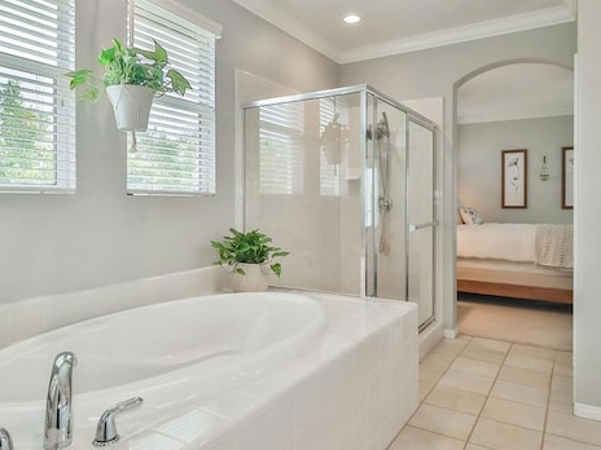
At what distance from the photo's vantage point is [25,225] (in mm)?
1795

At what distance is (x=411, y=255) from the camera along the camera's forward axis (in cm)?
341

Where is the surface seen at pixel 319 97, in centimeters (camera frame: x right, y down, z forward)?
(12, -82, 290)

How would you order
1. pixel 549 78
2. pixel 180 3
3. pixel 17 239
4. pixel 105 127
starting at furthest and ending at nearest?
pixel 549 78 > pixel 180 3 > pixel 105 127 > pixel 17 239

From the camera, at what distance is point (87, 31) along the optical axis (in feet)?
6.57

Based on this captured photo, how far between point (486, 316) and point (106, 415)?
4209mm

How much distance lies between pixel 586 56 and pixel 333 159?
4.99ft

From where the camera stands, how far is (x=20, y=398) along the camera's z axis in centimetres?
149

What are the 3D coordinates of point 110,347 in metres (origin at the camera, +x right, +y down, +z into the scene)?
(-0.81, 0.52, 1.90)

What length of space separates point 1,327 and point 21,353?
0.88ft

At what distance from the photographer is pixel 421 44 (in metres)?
3.74

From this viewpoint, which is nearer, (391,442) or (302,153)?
(391,442)

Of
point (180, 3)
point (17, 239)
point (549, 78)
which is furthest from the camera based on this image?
point (549, 78)

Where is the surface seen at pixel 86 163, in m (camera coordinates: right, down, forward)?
(-0.97, -0.28, 2.01)

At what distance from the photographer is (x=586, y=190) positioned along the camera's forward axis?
2388 mm

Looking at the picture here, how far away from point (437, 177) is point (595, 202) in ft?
4.76

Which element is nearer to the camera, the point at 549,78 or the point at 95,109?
the point at 95,109

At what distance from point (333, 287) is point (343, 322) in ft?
3.21

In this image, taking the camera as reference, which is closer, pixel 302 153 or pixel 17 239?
pixel 17 239

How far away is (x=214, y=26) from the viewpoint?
2.68 m

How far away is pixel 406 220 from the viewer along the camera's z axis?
3288 millimetres

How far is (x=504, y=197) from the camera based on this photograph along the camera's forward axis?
7108mm

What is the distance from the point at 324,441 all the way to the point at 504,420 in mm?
1341
